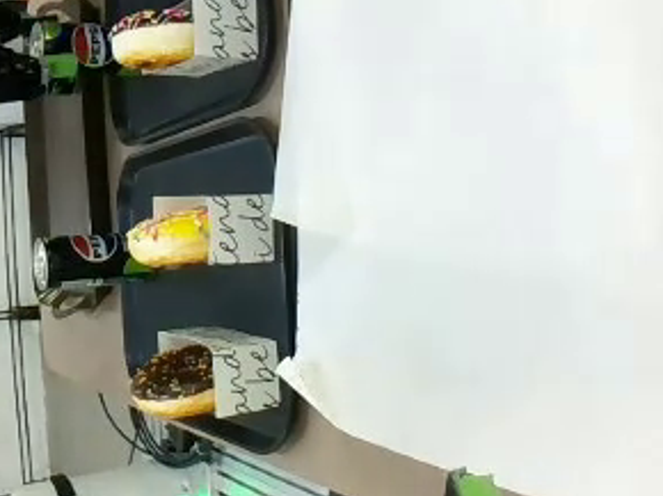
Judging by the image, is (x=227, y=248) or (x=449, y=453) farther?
(x=227, y=248)

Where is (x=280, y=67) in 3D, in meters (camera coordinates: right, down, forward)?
(-0.036, -0.135, 0.607)

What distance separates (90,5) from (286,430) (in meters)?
0.589

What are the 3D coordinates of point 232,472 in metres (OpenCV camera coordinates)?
(-0.122, 0.286, 1.026)

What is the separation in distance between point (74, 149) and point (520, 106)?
2.420 ft

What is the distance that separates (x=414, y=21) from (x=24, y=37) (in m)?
0.453

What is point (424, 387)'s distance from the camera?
456mm

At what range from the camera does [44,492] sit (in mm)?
1109

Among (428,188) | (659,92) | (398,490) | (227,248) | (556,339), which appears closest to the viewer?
(659,92)

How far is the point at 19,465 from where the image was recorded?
453.8 centimetres

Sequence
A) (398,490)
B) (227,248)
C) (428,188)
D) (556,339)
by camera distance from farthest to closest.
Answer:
1. (227,248)
2. (398,490)
3. (428,188)
4. (556,339)

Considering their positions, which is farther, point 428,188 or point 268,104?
point 268,104

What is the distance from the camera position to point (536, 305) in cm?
40.0

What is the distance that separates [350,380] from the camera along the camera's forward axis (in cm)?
49.7

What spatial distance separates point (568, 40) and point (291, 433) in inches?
14.70

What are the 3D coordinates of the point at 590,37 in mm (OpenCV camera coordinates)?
(122, -96, 364)

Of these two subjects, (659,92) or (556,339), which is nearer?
(659,92)

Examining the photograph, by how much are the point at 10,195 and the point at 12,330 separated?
31.36 inches

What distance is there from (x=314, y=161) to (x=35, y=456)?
4611mm

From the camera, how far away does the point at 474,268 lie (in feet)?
1.427

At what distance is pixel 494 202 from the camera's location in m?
0.420

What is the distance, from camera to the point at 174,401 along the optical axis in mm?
623

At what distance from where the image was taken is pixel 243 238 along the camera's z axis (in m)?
0.613
